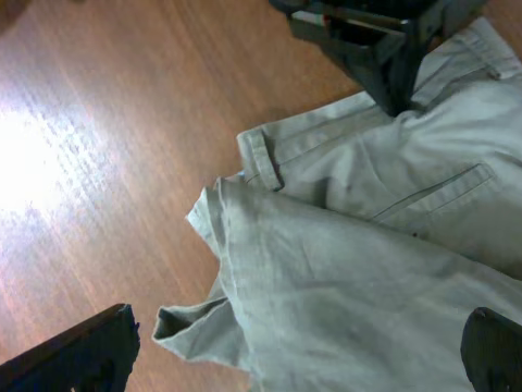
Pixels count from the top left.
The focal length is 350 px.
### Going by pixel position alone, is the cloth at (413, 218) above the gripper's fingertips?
Yes.

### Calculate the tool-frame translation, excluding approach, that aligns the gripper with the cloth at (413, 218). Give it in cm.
Aligning the claw with the cloth at (413, 218) in the gripper frame takes 8.0 cm to the right and 4.9 cm down.

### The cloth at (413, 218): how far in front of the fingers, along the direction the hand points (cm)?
The cloth at (413, 218) is 15.1 cm ahead.

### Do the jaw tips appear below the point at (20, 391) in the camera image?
No.

